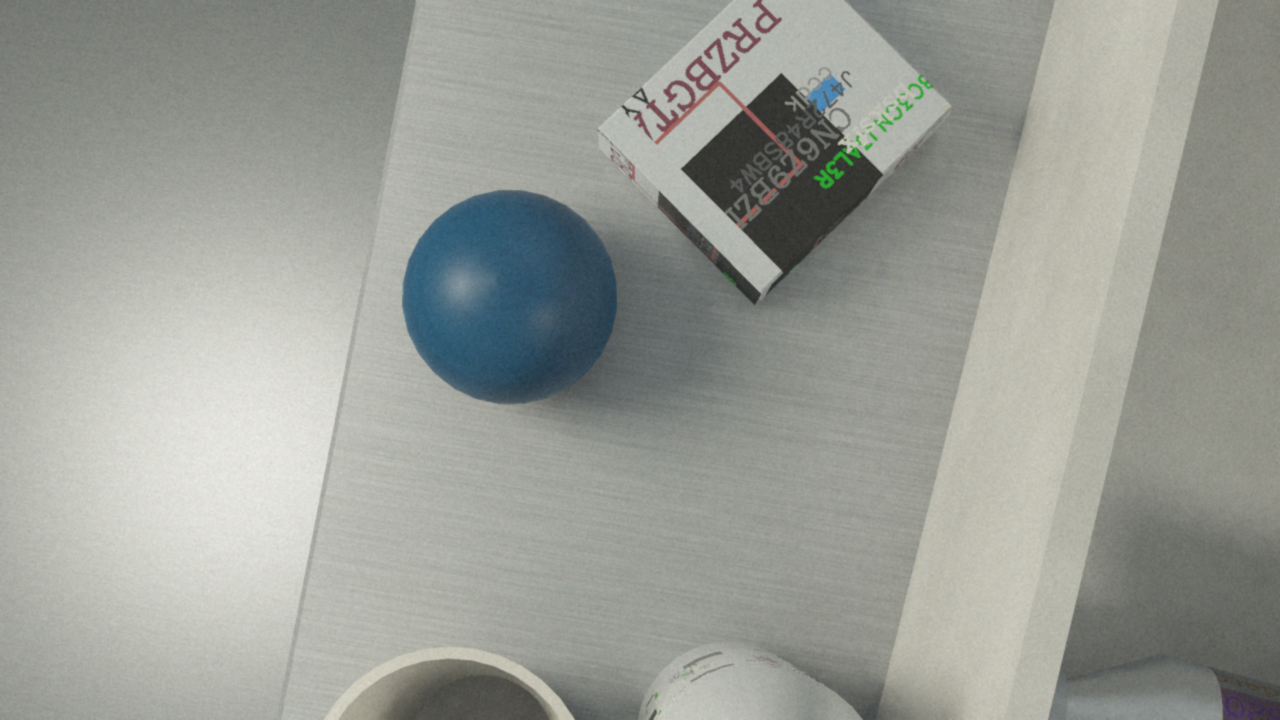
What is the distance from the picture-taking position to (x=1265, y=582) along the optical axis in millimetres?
551

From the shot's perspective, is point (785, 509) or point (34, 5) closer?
point (785, 509)

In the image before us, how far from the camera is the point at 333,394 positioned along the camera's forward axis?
1257mm

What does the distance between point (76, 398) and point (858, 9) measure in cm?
85.0

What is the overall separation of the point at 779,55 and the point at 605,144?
6.3 cm

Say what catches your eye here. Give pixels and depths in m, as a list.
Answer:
- box (772,132): 0.541 m

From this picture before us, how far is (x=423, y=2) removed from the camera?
0.574 meters

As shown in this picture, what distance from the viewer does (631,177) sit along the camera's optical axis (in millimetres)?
561

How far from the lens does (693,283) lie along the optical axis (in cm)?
56.4

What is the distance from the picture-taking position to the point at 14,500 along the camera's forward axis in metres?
1.246

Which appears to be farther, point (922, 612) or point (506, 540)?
point (506, 540)

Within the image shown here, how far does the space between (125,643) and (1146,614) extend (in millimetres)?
879

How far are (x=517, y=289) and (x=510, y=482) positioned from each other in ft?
0.280

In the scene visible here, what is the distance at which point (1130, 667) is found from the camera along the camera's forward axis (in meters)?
0.514

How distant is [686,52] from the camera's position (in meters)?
0.544

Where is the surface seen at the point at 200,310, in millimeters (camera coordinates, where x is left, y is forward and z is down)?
(326, 1263, -37)

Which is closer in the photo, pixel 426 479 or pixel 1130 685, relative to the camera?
pixel 1130 685

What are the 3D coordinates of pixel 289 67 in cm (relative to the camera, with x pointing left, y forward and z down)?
(26.5, 128.5, -22.1)
